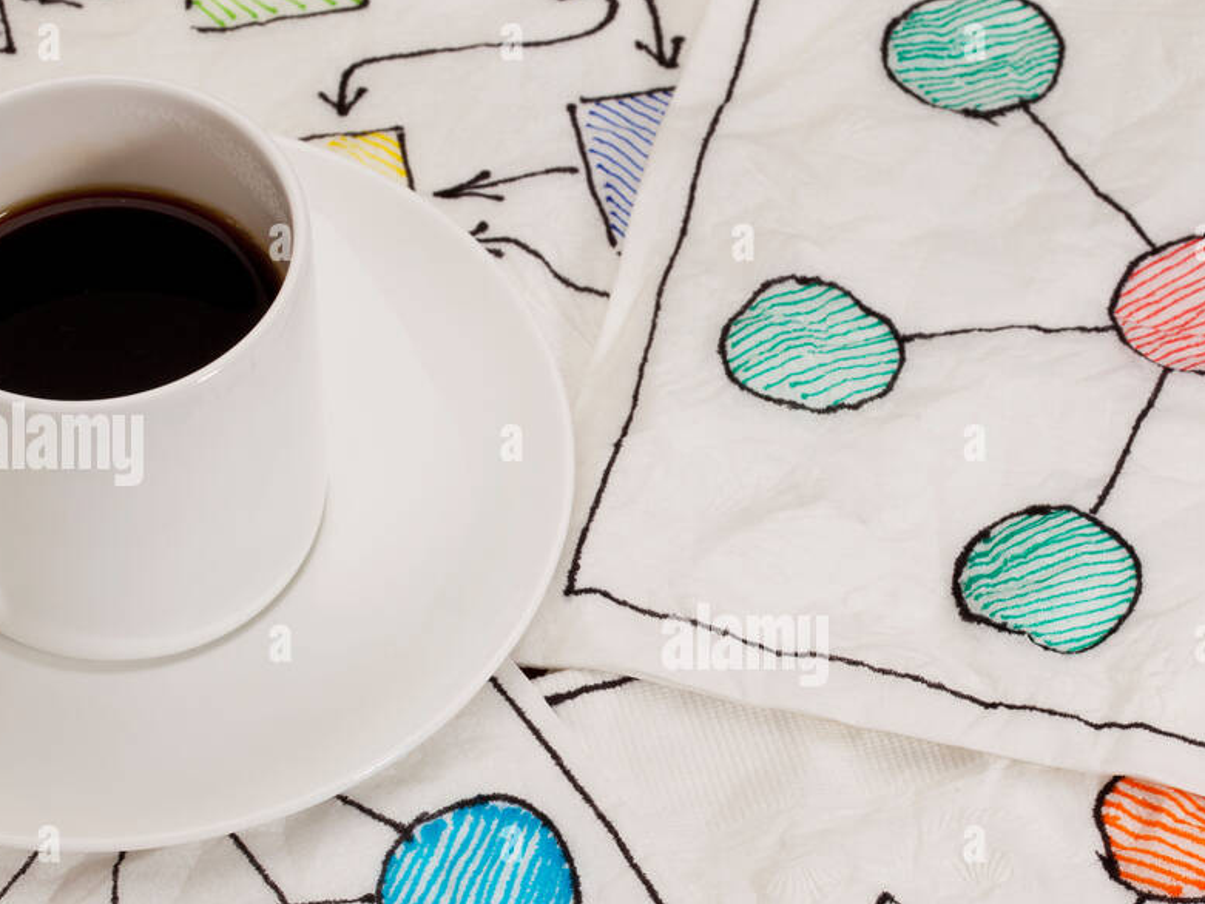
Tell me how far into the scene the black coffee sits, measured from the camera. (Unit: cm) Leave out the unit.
34.8
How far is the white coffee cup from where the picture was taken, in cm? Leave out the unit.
32.4
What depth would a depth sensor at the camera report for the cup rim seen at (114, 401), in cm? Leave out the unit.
31.5
